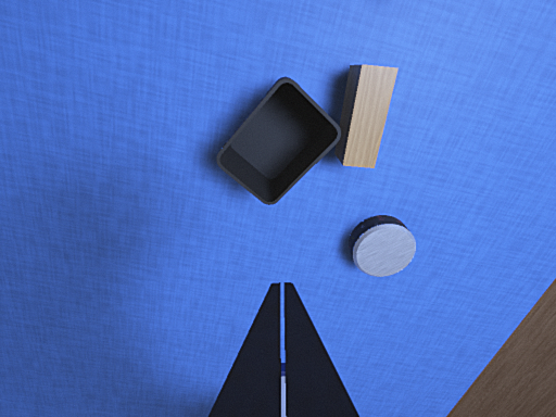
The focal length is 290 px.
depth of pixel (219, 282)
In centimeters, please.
45.9
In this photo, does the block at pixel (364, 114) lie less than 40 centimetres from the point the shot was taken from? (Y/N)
Y
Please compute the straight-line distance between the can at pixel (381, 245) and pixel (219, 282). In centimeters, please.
24.8
